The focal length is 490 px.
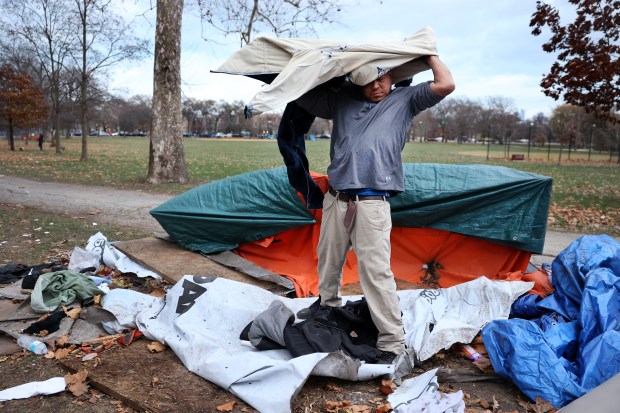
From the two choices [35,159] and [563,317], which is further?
[35,159]

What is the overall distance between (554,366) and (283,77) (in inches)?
98.0

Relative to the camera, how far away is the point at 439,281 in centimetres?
504

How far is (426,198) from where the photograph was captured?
4832mm

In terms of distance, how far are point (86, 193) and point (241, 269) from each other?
327 inches

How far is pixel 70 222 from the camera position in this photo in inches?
318

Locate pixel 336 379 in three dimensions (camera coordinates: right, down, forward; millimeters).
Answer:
(172, 1120, 3168)

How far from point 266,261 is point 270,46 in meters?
2.31

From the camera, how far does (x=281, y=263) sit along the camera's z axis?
5.13m

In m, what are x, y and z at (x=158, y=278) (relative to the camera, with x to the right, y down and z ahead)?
(-1.49, 0.71, 4.82)

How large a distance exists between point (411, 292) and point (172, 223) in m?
2.57

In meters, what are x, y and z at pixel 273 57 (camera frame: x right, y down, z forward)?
(-0.27, -1.12, 3.68)

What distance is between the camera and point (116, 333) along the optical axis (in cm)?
379

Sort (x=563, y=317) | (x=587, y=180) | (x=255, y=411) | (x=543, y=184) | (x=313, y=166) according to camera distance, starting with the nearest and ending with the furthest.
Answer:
(x=255, y=411), (x=563, y=317), (x=543, y=184), (x=587, y=180), (x=313, y=166)

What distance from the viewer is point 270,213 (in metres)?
5.07

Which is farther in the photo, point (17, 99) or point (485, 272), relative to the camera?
point (17, 99)

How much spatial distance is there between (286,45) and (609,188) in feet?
49.8

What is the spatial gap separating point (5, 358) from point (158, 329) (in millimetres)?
1040

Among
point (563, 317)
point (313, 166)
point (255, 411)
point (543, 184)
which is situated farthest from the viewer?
point (313, 166)

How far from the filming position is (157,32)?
12.7 m

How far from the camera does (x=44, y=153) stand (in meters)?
29.2

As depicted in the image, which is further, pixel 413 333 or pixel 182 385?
pixel 413 333

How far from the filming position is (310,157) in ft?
99.8
